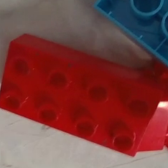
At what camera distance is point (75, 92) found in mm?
113

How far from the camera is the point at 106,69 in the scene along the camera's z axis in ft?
0.378

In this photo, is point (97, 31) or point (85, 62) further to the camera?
point (97, 31)

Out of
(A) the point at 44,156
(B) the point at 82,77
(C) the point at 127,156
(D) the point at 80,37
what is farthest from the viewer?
(C) the point at 127,156

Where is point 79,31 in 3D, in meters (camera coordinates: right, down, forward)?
(-0.002, -0.026, 0.138)

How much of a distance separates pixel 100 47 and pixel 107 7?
0.030 metres

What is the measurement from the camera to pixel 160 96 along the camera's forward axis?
0.111 meters

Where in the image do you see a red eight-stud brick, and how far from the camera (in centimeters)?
[80,95], 11.3 centimeters

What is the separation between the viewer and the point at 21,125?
0.151 meters

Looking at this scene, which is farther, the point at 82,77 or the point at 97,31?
the point at 97,31

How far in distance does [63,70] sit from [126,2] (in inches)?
1.60

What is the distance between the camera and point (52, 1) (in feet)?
0.413

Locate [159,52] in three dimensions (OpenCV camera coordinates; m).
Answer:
(0.030, -0.013, 0.117)

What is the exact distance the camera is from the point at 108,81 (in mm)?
111

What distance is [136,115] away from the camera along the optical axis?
0.114 metres

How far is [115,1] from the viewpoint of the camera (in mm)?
121

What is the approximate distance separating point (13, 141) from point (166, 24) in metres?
0.099

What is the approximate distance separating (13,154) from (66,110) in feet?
0.200
